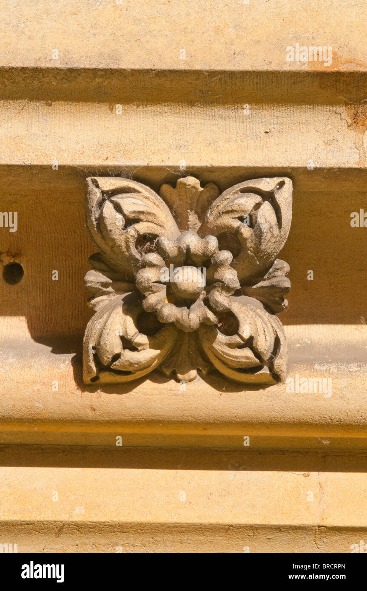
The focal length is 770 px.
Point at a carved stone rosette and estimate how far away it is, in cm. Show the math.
Location: (186, 279)
Endpoints: (83, 345), (291, 216)
Apparent span = sqrt((291 - 83)**2 + (345 - 216)**2) = 245 px
Real span ~ 21.2 cm
Depth = focal length * real span / apparent span = 770 * 21.2 / 245 = 66.6 cm
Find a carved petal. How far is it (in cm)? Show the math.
Location: (251, 224)
Endpoints: (240, 282), (266, 178)
Apparent span = sqrt((266 - 240)**2 + (282 - 178)**2) = 107 px
Real span ~ 9.2 cm
Depth = focal length * real span / apparent span = 770 * 9.2 / 107 = 66.2 cm
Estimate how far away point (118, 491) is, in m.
0.732
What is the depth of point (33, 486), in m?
0.739
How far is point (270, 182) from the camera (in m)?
0.669
